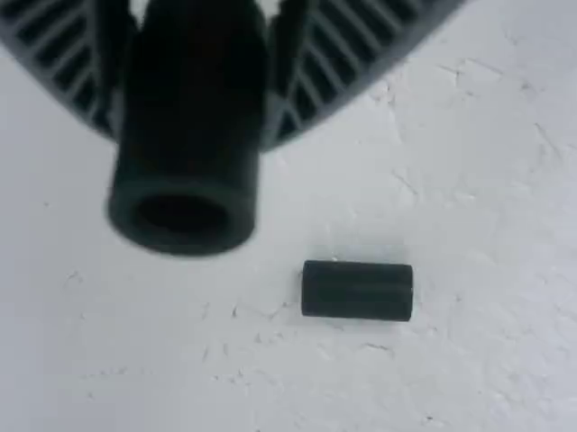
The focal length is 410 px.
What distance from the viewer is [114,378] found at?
0.791 ft

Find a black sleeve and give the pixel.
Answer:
(185, 172)
